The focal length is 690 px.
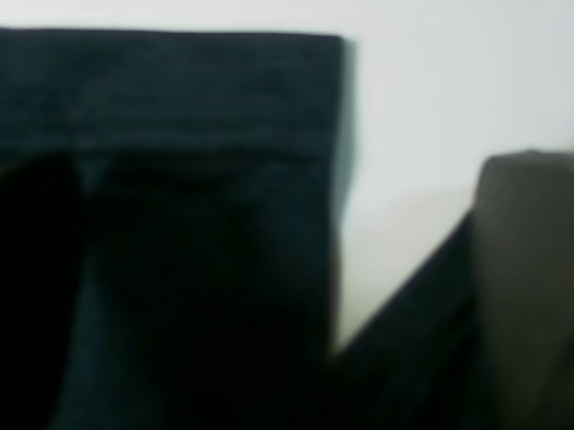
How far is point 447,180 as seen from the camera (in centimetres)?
10.7

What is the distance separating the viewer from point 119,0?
0.376ft

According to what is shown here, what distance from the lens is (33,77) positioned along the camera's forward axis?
111 mm

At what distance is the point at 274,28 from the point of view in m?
0.111

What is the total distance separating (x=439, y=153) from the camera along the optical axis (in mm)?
107

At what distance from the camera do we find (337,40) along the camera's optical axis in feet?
0.357

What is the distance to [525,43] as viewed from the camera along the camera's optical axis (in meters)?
0.106

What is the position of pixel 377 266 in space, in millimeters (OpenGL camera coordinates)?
(13, -8, -100)

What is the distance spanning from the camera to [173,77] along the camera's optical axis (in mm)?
110

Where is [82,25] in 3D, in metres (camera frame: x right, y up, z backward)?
(-0.034, 0.031, -0.115)

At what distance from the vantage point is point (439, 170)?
4.21 inches

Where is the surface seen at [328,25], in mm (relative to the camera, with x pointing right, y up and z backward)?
(7, 30, -110)
